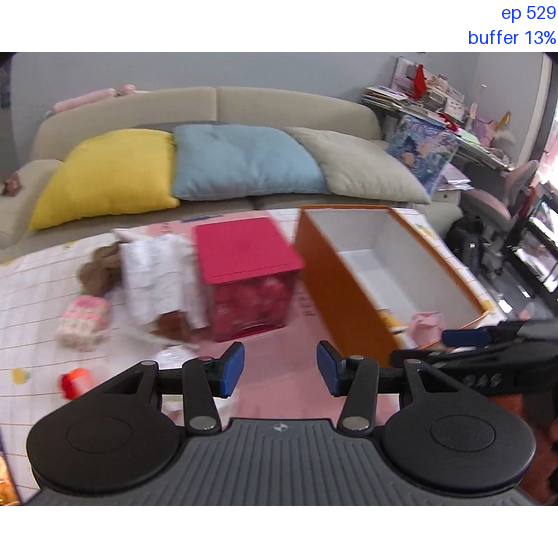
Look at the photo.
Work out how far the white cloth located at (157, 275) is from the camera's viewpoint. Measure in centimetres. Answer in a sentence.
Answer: In this image, the depth of the white cloth located at (157, 275) is roughly 30.3cm.
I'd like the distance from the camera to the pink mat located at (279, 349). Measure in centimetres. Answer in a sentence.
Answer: The camera is separated from the pink mat located at (279, 349) by 35.7cm.
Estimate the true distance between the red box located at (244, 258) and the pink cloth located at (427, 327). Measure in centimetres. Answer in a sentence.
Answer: From the red box located at (244, 258) to the pink cloth located at (427, 327) it is 28.7cm.
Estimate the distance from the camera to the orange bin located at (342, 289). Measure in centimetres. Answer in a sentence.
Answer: The distance from the camera to the orange bin located at (342, 289) is 33.5cm.
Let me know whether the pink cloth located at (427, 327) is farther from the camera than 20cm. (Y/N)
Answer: Y
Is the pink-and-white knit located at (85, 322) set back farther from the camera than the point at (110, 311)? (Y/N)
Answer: N
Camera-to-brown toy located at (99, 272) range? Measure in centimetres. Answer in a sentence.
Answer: Measured from the camera, the brown toy located at (99, 272) is 34.0cm away.
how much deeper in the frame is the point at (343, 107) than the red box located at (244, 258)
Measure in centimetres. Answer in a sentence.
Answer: Relative to the camera, the point at (343, 107) is deeper than the red box located at (244, 258) by 89.1cm.
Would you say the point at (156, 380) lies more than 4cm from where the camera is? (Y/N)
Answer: Y
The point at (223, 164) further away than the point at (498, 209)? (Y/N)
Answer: N
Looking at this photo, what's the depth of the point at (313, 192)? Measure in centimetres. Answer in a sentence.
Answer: Along the camera's viewing axis, the point at (313, 192) is 69.1cm out.
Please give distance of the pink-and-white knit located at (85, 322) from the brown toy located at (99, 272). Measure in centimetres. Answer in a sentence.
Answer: The brown toy located at (99, 272) lies at a distance from the pink-and-white knit located at (85, 322) of about 9.1cm.
